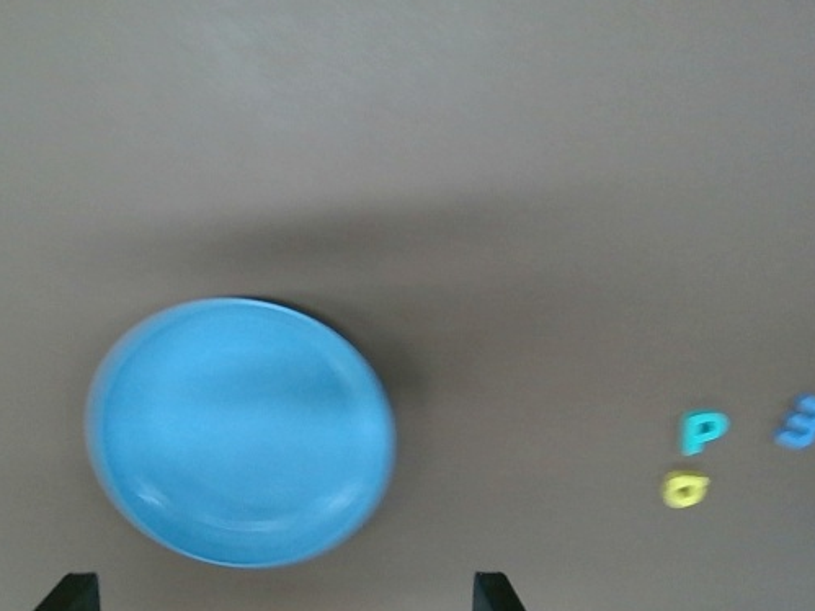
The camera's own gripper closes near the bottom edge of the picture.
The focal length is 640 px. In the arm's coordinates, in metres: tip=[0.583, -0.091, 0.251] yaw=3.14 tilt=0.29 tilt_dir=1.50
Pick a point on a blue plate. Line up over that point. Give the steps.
Blue plate: at (242, 433)
Spot straight below the gripper: (319, 293)
Gap right in the image: about -0.056 m
Gap up in the image: about -0.096 m
Image right, in the arm's axes = (cos(yaw), sin(yaw)) = (cos(3.14), sin(3.14)) = (-1.000, 0.002)
Image up, in the arm's axes = (-sin(yaw), cos(yaw)) = (-0.002, -1.000)
Move = gap right * image right + gap up * image up = -0.056 * (-1.000, 0.002) + (-0.096) * (-0.002, -1.000) = (0.056, 0.096) m
Target = tip + move = (0.583, -0.091) + (0.056, 0.096) = (0.639, 0.005) m
Length of the move = sqrt(0.056^2 + 0.096^2) = 0.111 m
Lined up before moving (within 0.02 m)? 0.111 >= 0.02, so no
